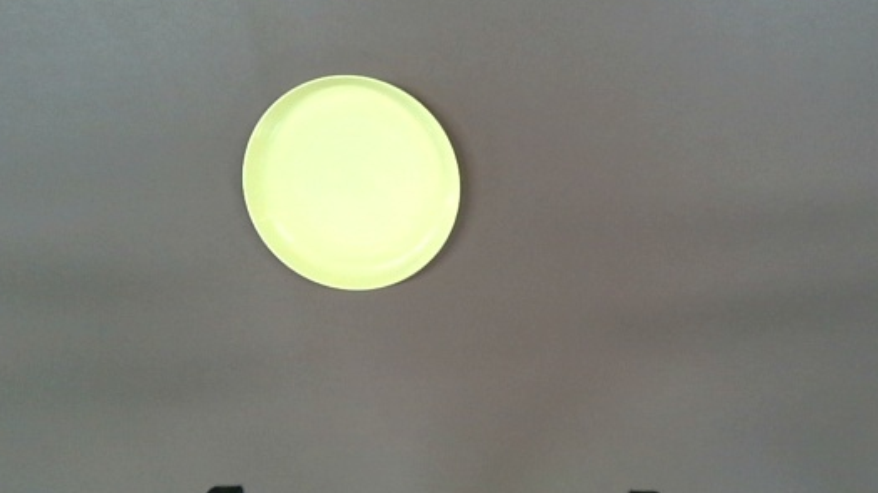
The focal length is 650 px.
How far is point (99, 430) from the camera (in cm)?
64.1
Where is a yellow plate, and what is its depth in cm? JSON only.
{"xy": [350, 164], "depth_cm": 56.2}
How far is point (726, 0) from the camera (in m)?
0.529
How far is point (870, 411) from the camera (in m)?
0.645
